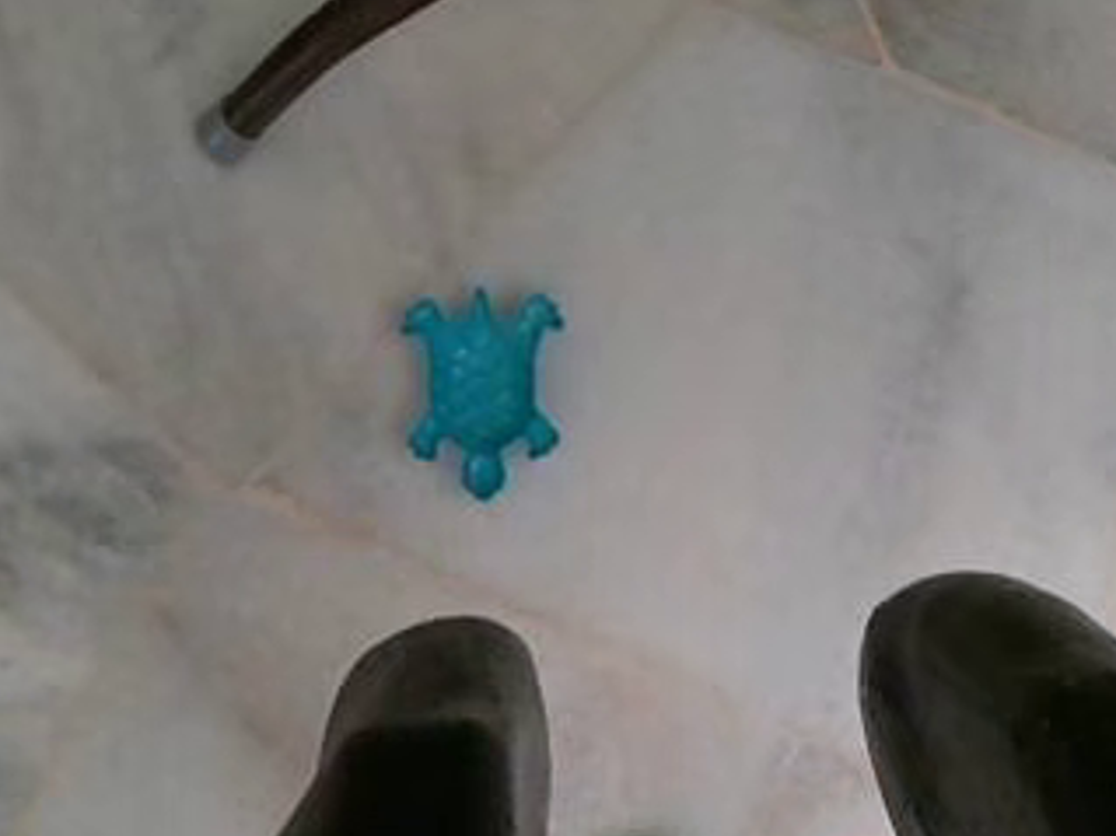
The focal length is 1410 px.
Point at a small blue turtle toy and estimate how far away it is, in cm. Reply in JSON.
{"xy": [477, 390], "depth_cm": 61.7}
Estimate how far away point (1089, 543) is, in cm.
61.4
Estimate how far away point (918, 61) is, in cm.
62.6
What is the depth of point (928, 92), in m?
0.626
